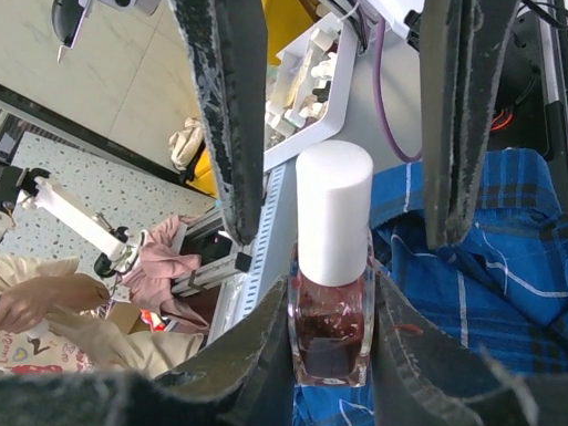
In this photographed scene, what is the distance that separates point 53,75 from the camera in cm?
240.0

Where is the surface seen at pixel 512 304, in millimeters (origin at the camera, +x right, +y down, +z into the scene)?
(139, 56, 275)

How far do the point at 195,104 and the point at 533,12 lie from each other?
8.250ft

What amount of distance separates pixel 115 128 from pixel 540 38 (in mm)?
2370

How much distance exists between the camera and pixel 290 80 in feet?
2.893

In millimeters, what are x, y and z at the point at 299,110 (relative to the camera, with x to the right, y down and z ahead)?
(28, -168, 787)

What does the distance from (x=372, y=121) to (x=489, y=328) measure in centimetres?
44.7

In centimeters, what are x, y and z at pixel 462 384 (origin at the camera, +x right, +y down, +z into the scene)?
(2.5, 2.4, 6.4)

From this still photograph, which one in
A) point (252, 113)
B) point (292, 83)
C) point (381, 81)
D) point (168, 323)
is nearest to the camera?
point (252, 113)

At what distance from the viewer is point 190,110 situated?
2.827 m

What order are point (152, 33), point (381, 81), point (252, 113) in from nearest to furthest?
point (252, 113) < point (381, 81) < point (152, 33)

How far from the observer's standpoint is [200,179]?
256.7 centimetres

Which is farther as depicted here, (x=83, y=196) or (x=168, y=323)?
(x=83, y=196)

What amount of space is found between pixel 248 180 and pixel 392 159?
1.672 feet

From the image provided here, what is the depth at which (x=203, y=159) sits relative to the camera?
2518 mm

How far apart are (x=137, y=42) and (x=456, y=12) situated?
9.406 feet

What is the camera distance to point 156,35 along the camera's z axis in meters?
2.769

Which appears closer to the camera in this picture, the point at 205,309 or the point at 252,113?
the point at 252,113

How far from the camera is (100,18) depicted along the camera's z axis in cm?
257.9

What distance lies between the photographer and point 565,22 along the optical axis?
17.72 inches

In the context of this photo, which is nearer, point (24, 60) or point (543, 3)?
point (543, 3)

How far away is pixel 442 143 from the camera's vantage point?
9.2 cm

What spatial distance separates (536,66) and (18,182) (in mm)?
788
